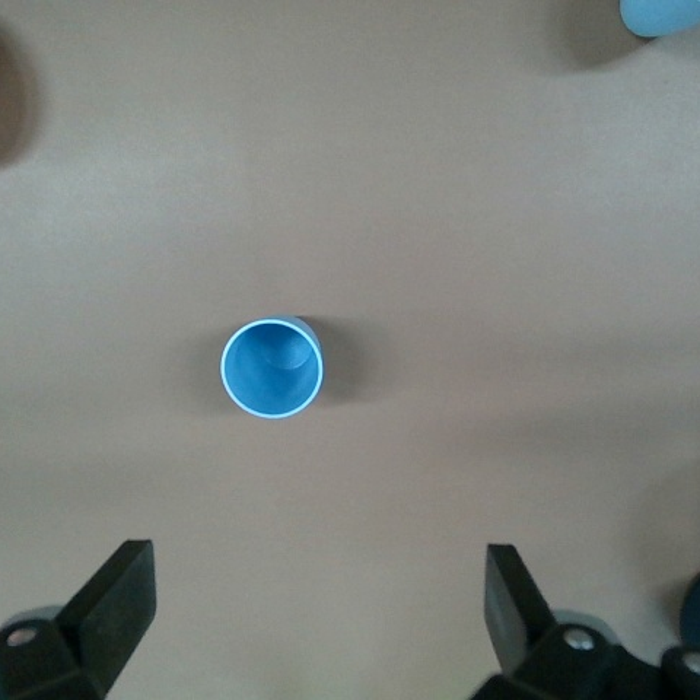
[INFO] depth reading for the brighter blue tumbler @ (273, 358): 53.7 centimetres
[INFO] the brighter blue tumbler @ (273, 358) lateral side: Left
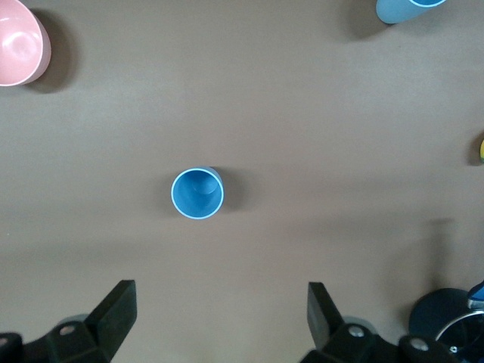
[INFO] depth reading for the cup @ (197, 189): 54.0 centimetres
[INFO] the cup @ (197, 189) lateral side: Left
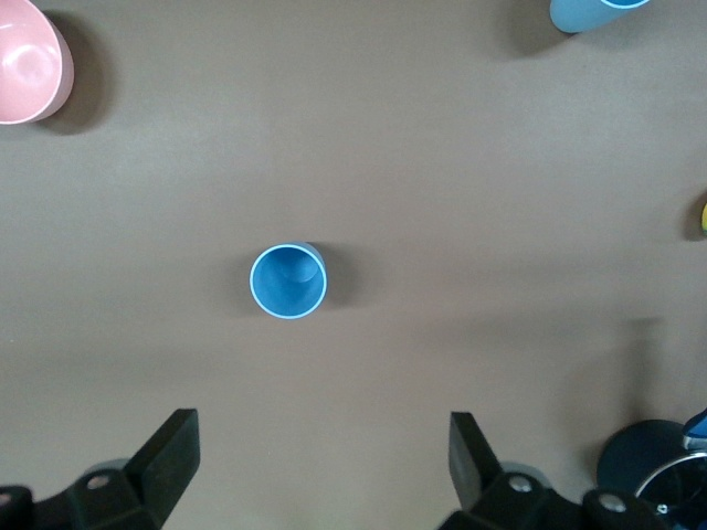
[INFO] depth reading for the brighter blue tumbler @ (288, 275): 54.0 centimetres
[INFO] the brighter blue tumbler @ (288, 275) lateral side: Left
